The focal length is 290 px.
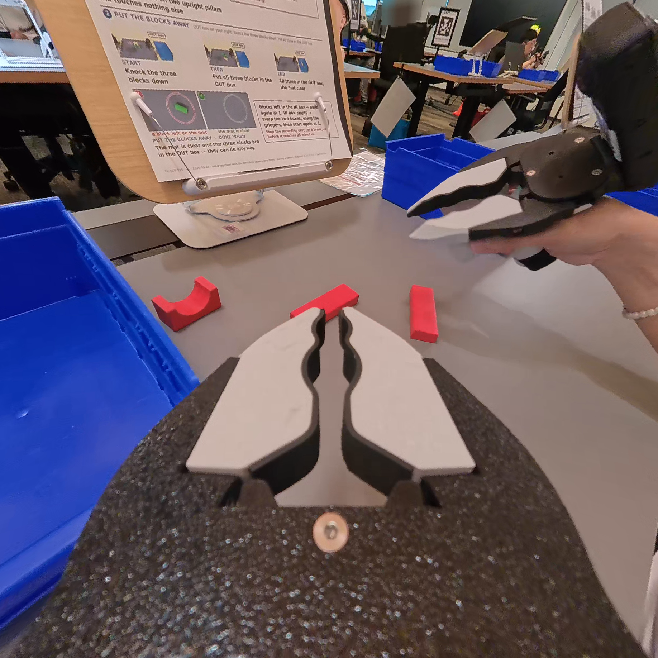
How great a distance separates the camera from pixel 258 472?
2.47 inches

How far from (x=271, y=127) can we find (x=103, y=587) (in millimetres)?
457

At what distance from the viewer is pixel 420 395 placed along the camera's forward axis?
0.080 meters

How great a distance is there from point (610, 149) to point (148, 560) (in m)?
0.335

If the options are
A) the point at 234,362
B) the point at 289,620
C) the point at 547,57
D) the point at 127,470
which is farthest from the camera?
the point at 547,57

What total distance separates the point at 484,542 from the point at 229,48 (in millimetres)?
485

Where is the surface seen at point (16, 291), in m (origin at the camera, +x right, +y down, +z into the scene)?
(-0.316, -0.038, 0.298)

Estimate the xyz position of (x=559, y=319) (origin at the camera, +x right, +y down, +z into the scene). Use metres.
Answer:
(0.324, -0.012, 0.400)

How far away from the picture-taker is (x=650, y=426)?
0.291 metres

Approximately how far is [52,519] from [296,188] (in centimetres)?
62.0

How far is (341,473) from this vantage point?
0.761 ft

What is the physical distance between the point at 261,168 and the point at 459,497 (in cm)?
42.0

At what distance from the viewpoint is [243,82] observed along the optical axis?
1.172ft

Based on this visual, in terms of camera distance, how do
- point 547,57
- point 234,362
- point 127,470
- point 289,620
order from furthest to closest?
point 547,57 → point 234,362 → point 127,470 → point 289,620

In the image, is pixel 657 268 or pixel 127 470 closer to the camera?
pixel 127 470

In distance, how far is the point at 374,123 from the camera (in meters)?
3.135

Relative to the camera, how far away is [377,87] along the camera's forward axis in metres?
3.479

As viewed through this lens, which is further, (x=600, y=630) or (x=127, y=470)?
(x=127, y=470)

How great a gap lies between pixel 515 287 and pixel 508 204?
0.830ft

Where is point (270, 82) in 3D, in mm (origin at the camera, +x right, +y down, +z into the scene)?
(-74, -313, 375)

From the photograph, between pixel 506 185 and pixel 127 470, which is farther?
pixel 506 185

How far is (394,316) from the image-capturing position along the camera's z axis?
0.371 metres

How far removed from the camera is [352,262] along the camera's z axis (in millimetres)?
448
